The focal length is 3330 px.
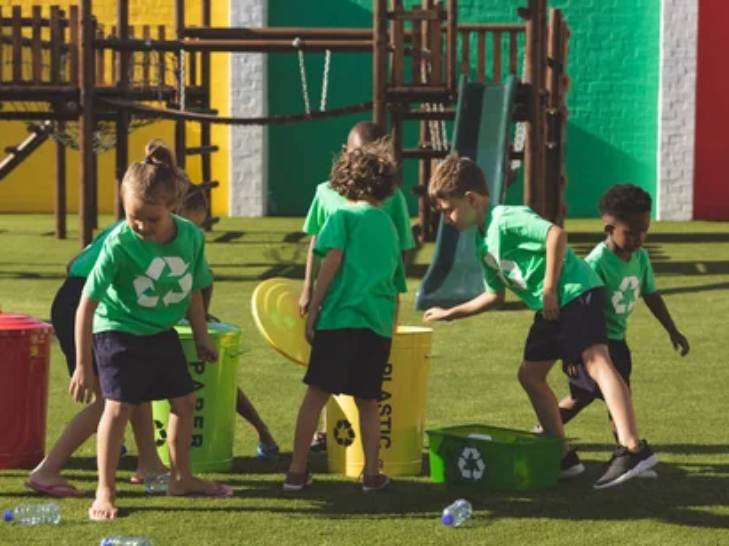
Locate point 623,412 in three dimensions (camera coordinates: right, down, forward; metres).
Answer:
(0.92, 0.50, 11.85)

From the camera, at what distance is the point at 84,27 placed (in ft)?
89.8

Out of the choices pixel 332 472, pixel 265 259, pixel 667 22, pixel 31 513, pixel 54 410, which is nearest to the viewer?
pixel 31 513

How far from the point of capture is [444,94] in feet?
88.2

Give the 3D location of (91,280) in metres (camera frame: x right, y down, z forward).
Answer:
(-0.89, 0.03, 10.83)

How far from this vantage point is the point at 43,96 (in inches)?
1095

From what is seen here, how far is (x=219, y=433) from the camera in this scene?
41.1 feet

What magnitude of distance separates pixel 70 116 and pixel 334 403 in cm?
1666

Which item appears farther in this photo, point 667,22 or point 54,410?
point 667,22

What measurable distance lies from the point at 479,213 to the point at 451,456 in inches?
39.4

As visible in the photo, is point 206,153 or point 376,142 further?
point 206,153

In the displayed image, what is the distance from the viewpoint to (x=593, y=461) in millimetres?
12758

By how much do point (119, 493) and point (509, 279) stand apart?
1.75m

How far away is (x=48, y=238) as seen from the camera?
118 feet

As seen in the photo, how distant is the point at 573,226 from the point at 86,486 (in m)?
28.3

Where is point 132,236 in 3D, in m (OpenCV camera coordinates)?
(-0.76, -0.12, 10.94)

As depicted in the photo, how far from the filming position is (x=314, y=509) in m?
11.1

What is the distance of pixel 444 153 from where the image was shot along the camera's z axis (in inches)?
1180

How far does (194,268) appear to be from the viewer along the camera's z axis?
36.8 ft

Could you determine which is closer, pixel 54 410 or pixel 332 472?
pixel 332 472

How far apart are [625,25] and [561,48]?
12.4m

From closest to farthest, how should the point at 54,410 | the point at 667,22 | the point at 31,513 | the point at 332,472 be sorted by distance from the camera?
1. the point at 31,513
2. the point at 332,472
3. the point at 54,410
4. the point at 667,22

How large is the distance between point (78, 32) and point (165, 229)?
16.6 meters
